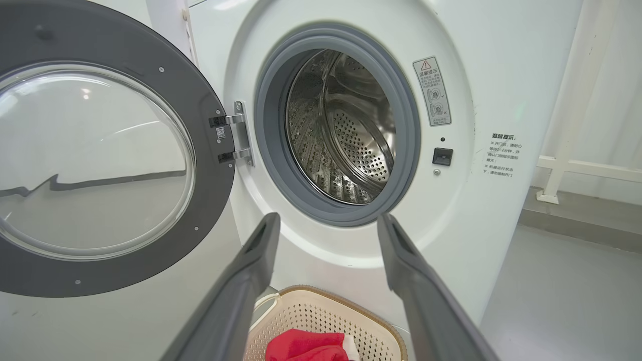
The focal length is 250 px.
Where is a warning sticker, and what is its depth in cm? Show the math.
Location: (427, 68)
Opposite edges: (424, 59), (442, 124)
Size in pixels = sqrt((442 - 424)^2 + (124 - 59)^2) = 67 px
Real size ≈ 8.3 cm
Depth = focal length * real size / size in pixels = 250 * 8.3 / 67 = 31.0 cm
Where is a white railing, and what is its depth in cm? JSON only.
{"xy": [574, 85], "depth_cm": 87.3}
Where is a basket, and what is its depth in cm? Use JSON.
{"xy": [311, 310], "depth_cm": 58.9}
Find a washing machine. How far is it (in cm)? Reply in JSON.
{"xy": [359, 109], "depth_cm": 76.7}
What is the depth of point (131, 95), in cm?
39.0
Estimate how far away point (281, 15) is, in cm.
39.0
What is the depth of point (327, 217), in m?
0.50
